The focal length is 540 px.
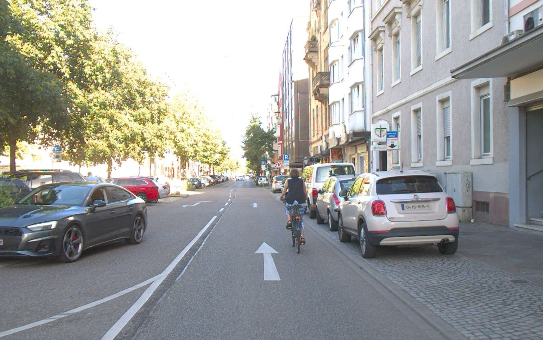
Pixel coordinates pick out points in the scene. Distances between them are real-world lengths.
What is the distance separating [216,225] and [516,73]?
9.42 metres

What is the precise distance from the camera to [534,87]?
12183 millimetres

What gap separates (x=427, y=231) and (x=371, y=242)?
1030mm

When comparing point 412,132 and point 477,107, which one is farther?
point 412,132

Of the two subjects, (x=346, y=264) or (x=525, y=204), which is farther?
(x=525, y=204)

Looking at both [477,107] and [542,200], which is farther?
[477,107]

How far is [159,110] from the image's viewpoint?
39634mm

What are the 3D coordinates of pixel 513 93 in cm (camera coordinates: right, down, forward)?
(582, -175, 1310)

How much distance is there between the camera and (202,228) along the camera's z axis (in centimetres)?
1577

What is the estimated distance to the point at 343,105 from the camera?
37154mm

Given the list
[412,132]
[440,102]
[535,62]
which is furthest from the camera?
[412,132]

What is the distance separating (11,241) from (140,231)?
377 centimetres

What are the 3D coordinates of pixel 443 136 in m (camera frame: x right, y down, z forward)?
(5.95, -1.09, 18.79)

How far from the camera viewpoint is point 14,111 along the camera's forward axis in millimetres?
15941

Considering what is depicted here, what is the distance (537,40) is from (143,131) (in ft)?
105

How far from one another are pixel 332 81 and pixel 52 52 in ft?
79.9

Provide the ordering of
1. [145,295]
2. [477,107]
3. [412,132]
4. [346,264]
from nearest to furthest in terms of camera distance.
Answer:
[145,295]
[346,264]
[477,107]
[412,132]

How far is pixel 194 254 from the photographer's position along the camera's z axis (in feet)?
35.1

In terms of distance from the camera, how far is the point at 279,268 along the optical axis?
912 centimetres

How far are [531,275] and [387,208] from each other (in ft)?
8.94

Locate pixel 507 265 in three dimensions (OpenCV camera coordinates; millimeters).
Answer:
(3772, 1456, 8666)

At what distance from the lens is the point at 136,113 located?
38.3m

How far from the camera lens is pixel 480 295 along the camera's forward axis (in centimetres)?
670
